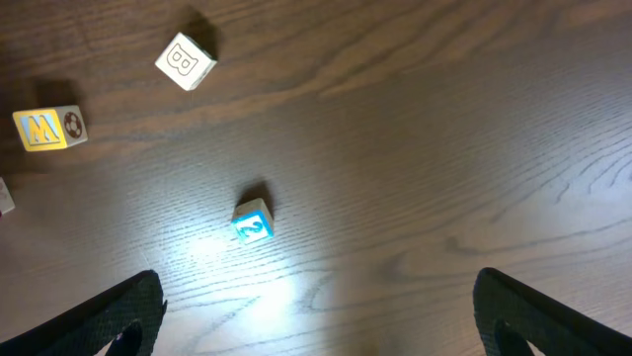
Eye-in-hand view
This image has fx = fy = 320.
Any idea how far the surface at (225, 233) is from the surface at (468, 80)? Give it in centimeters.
27.3 cm.
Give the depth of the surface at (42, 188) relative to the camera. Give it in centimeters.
27.9 cm.
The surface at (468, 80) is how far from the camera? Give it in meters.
0.297 m.
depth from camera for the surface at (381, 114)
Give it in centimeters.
29.7 cm.
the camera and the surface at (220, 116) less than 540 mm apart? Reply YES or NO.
YES.
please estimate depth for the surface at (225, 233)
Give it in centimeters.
31.3 cm.
